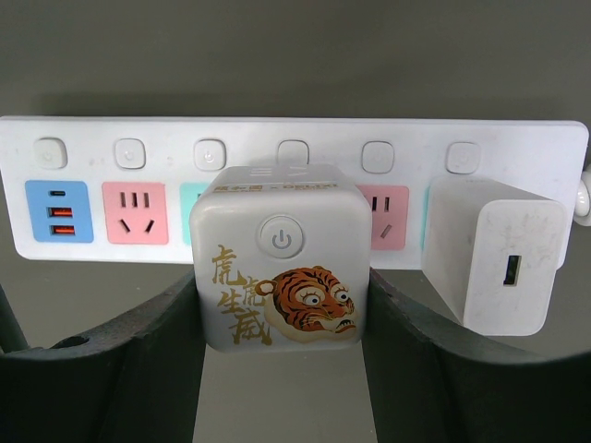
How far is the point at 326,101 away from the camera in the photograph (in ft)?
0.660

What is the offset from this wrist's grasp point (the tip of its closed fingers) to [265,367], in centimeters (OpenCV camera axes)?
(-1.7, 7.7, 9.6)

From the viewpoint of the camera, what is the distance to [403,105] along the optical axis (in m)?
0.200

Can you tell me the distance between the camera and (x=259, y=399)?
251 millimetres

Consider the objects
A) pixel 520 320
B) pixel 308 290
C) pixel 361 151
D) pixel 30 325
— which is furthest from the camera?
pixel 30 325

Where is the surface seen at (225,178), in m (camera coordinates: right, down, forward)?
(-0.026, -0.017, 0.136)

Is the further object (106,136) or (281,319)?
(106,136)

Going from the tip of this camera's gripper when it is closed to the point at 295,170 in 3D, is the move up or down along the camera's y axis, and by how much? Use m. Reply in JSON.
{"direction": "up", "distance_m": 0.042}

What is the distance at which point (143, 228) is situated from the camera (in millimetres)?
192

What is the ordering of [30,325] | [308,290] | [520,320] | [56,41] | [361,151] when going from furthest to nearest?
1. [30,325]
2. [56,41]
3. [361,151]
4. [520,320]
5. [308,290]

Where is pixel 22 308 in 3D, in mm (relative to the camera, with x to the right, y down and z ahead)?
(-185, 57, 243)

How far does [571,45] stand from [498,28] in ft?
0.130

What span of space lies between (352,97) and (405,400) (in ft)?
0.522

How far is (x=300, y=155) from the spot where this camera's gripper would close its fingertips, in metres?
0.063

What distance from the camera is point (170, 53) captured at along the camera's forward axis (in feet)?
0.652

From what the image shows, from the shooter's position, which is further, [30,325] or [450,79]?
[30,325]

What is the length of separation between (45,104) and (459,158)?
231 millimetres

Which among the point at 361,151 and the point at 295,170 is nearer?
the point at 295,170

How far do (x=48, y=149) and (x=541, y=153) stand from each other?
0.811 feet

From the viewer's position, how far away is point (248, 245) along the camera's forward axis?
10.9cm

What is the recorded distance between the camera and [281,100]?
0.202 metres

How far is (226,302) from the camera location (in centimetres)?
11.4

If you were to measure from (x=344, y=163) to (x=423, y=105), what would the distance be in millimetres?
61

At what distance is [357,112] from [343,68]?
0.025 metres

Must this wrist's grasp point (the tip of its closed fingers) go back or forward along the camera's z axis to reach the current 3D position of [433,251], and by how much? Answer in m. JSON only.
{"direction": "forward", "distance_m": 0.025}

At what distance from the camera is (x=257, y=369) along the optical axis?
0.806 ft

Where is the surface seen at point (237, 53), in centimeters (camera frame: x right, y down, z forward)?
(-3.2, -9.4, 19.7)
